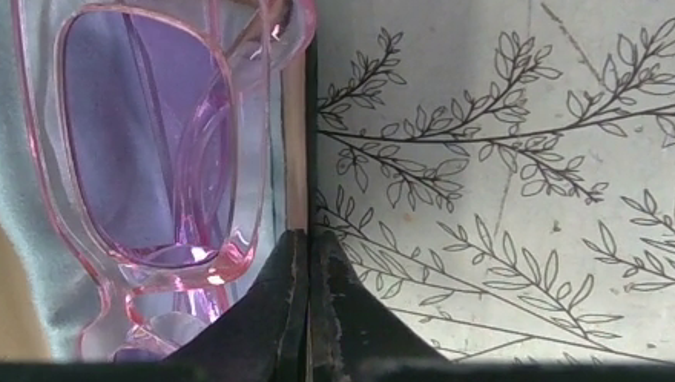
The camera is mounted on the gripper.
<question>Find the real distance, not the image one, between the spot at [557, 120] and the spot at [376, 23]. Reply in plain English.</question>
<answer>About 3.7 cm apart.</answer>
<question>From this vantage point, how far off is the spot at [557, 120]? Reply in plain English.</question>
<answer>Its depth is about 11.8 cm.</answer>
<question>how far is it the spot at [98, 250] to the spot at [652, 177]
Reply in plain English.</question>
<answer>That's roughly 10.4 cm.</answer>
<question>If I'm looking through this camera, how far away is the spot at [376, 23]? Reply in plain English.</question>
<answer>The camera is 12.2 cm from the spot at [376, 23].</answer>
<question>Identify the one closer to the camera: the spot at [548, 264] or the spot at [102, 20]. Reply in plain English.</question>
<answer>The spot at [102, 20] is nearer the lens.</answer>
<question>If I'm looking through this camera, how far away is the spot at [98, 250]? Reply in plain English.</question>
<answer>Close to 13.0 cm.</answer>
